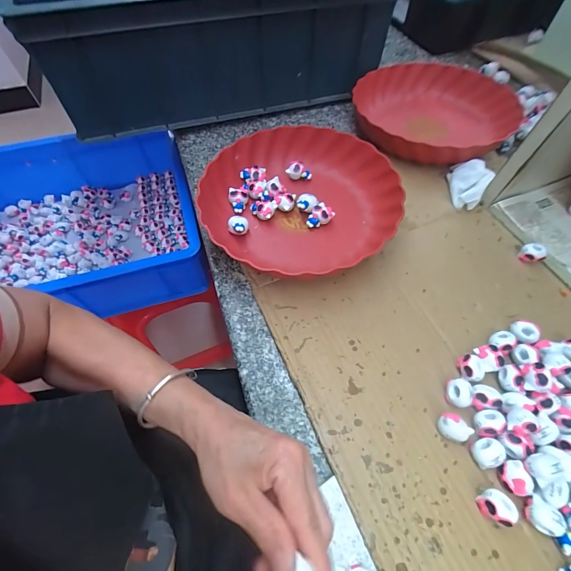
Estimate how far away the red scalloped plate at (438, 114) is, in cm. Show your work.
Endpoints: (354, 113), (523, 113)
Real size: about 26.2 cm
Size in the image = 523 - 354 = 169 px
Focal length: about 330 px
Distance from the camera = focal length * real size / size in the image = 330 * 26.2 / 169 = 51.2 cm
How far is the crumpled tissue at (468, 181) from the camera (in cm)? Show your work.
Endpoints: (470, 159), (470, 210)
Real size: about 6.9 cm
Size in the image = 210 - 159 = 51 px
Distance from the camera = focal length * real size / size in the image = 330 * 6.9 / 51 = 44.6 cm
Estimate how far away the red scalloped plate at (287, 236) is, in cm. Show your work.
Endpoints: (196, 200), (405, 200)
Real size: about 26.1 cm
Size in the image = 405 - 196 = 209 px
Distance from the camera = focal length * real size / size in the image = 330 * 26.1 / 209 = 41.2 cm
